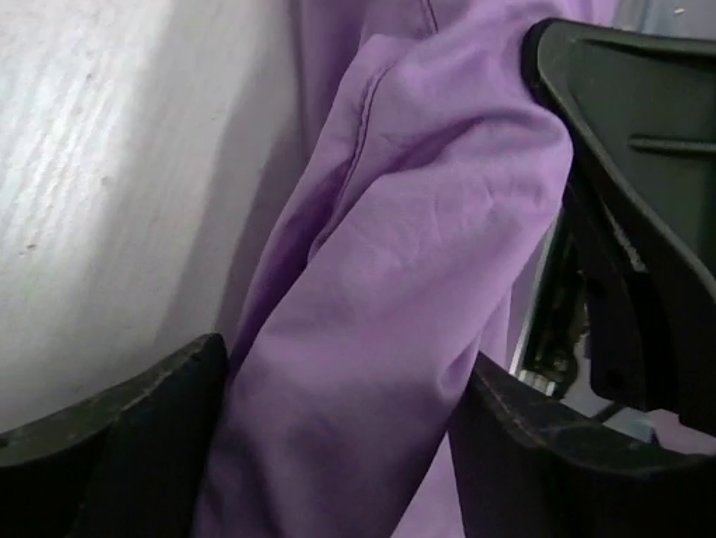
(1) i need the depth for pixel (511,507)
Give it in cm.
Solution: I'd say 8.4 cm.
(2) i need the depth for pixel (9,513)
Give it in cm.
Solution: I'd say 5.8 cm.
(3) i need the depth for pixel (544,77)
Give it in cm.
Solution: I'd say 12.0 cm.
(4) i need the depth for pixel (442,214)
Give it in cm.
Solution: I'd say 11.4 cm.
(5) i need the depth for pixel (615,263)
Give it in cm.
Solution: I'd say 15.3 cm.
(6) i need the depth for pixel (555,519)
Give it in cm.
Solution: I'd say 6.6 cm.
